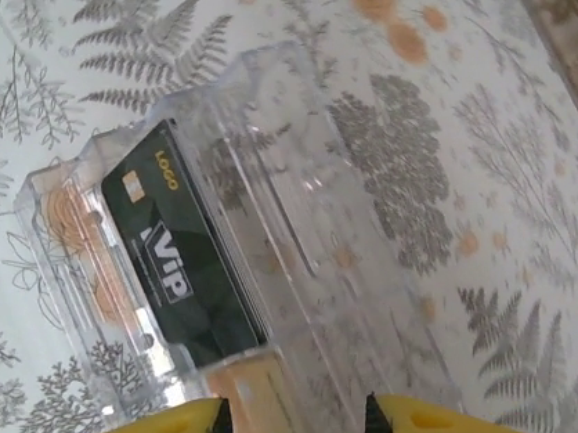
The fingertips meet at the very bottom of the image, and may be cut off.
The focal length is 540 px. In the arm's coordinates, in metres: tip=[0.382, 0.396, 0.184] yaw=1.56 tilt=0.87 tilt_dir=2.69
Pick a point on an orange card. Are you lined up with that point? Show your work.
Orange card: at (260, 417)
Going straight down, the gripper lands at: (127, 409)
Gap right in the image ≈ 0.038 m
Gap up in the image ≈ -0.003 m
Image right, in the arm's axes = (cos(yaw), sin(yaw)) = (cos(1.56), sin(1.56)) = (0.011, 1.000)
Image up, in the arm's axes = (-sin(yaw), cos(yaw)) = (-1.000, 0.011)
Move = gap right × image right + gap up × image up = 0.038 × (0.011, 1.000) + (-0.003) × (-1.000, 0.011) = (0.003, 0.038) m
New position = tip + move = (0.382, 0.396) + (0.003, 0.038) = (0.385, 0.434) m
Distance to move = √(0.003² + 0.038²) = 0.038 m
Lined up (within 0.02 m)? 0.038 ≥ 0.02, so no
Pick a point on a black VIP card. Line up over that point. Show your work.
Black VIP card: at (180, 259)
Going straight down, the gripper lands at: (127, 409)
Gap right in the image ≈ 0.004 m
Gap up in the image ≈ 0.054 m
Image right, in the arm's axes = (cos(yaw), sin(yaw)) = (cos(1.56), sin(1.56)) = (0.011, 1.000)
Image up, in the arm's axes = (-sin(yaw), cos(yaw)) = (-1.000, 0.011)
Move = gap right × image right + gap up × image up = 0.004 × (0.011, 1.000) + 0.054 × (-1.000, 0.011) = (-0.054, 0.005) m
New position = tip + move = (0.382, 0.396) + (-0.054, 0.005) = (0.328, 0.401) m
Distance to move = √((-0.054)² + 0.005²) = 0.054 m
Lined up to begin with (within 0.02 m)? 0.054 ≥ 0.02, so no
